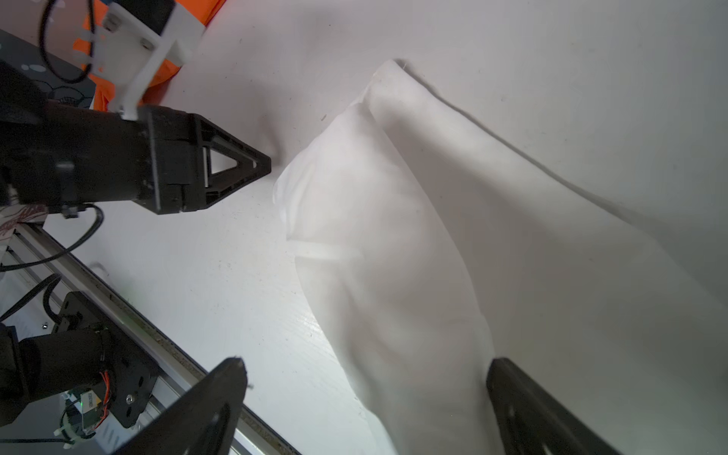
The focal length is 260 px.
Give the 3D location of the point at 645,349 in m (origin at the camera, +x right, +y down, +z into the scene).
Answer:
(0.188, 0.077, 0.169)

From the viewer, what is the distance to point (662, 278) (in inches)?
6.74

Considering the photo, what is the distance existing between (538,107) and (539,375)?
0.192 metres

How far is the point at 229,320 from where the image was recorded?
0.270 metres

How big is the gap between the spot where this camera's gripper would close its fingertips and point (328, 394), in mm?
165

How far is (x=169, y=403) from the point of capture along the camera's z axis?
280 mm

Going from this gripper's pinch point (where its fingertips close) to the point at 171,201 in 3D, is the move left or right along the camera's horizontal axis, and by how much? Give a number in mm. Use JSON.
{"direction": "left", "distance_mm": 136}

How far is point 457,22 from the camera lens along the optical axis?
235 mm

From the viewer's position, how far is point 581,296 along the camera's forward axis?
0.183 m

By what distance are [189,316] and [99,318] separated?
0.418ft

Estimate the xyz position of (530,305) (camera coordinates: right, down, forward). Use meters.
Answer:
(0.125, 0.056, 0.192)

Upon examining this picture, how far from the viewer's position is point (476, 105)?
0.221 m

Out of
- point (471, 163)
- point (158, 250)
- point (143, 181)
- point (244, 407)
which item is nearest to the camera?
point (143, 181)

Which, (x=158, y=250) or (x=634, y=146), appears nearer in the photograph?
(x=634, y=146)

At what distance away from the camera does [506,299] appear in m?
0.197

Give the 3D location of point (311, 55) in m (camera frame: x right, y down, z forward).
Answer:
(-0.057, -0.174, 0.280)

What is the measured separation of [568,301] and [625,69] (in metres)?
0.168

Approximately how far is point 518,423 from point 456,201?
159mm

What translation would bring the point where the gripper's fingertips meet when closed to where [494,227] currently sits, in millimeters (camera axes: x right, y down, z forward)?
(104, -49, 109)

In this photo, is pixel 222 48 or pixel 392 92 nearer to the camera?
pixel 392 92

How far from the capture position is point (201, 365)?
27.6 cm

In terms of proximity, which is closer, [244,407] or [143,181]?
[143,181]

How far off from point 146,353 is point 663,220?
0.493m

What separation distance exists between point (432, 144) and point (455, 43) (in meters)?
0.091

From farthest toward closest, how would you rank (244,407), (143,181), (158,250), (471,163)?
(158,250) → (244,407) → (471,163) → (143,181)

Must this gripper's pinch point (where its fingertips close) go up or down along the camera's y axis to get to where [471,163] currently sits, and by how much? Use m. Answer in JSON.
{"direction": "up", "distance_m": 0.099}

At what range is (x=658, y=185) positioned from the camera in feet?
0.582
